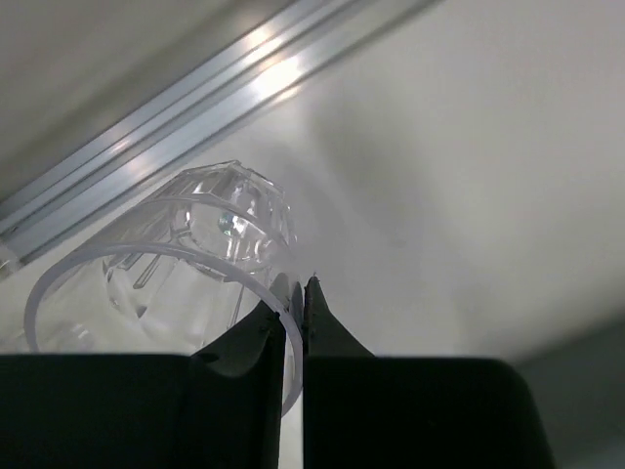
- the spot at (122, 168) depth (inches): 13.0
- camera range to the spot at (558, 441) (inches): 10.8
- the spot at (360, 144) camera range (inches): 11.9
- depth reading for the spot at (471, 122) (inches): 11.5
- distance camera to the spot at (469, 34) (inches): 10.8
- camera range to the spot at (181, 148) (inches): 12.5
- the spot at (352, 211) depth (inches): 12.5
